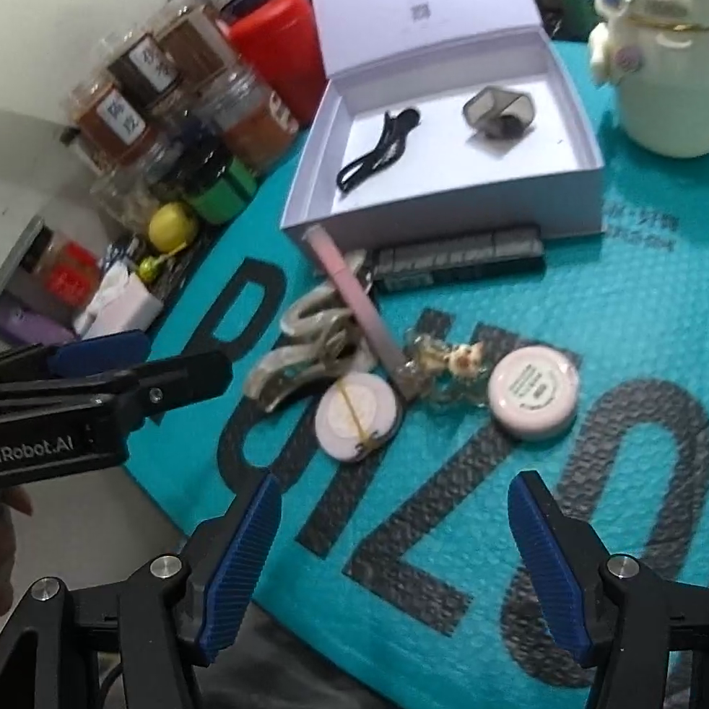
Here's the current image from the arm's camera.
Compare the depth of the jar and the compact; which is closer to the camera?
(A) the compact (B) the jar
(B)
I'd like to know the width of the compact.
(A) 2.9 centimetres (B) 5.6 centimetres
(B)
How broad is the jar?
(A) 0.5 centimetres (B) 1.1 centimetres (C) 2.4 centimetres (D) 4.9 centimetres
(D)
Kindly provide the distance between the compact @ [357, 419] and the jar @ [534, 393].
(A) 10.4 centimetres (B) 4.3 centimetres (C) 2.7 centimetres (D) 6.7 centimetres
(A)
